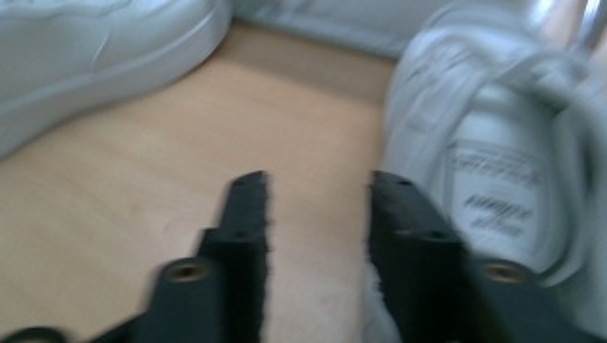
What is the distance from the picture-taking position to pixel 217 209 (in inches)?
9.58

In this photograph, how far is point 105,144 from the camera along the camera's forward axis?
285mm

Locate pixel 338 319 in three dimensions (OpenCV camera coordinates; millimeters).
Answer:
(17, 71, 197)

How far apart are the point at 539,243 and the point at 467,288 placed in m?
0.09

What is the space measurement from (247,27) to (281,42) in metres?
0.04

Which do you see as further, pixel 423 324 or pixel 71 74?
pixel 71 74

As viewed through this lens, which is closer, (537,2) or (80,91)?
(80,91)

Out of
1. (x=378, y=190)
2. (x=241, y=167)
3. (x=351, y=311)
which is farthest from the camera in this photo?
(x=241, y=167)

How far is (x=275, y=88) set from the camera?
315 millimetres

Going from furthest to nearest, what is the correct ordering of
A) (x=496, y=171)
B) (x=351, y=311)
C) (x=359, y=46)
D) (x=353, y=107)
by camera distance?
(x=359, y=46)
(x=353, y=107)
(x=351, y=311)
(x=496, y=171)

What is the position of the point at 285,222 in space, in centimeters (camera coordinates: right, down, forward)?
(-1.1, 2.9, 23.5)

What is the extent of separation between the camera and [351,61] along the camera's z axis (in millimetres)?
331

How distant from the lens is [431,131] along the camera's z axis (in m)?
0.17

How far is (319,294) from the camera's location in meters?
0.21

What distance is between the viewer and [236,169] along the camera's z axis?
0.26m

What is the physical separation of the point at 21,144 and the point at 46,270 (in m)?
0.12

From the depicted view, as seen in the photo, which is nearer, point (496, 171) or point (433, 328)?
point (433, 328)

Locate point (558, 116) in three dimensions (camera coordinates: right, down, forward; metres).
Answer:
(0.100, -0.022, 0.167)

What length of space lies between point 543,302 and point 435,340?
0.91 inches

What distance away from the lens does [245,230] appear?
78 mm

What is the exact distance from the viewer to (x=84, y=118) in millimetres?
305

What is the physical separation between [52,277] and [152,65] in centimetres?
16.6

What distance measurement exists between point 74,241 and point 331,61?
0.23 metres
